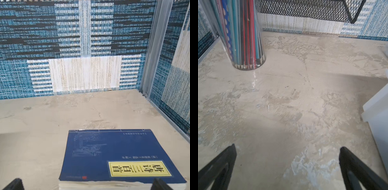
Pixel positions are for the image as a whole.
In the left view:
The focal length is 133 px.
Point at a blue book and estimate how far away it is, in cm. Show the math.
Position in the image: (115, 155)
Edge pixels: (63, 162), (172, 161)
Span in the image = sqrt((172 - 63)^2 + (162 - 161)^2) = 109 px
Actual span: about 18.6 cm
Depth = focal length * actual span / span in the image = 133 * 18.6 / 109 = 22.7 cm
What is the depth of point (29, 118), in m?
0.356
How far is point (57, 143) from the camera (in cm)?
28.4
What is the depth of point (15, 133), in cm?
31.0
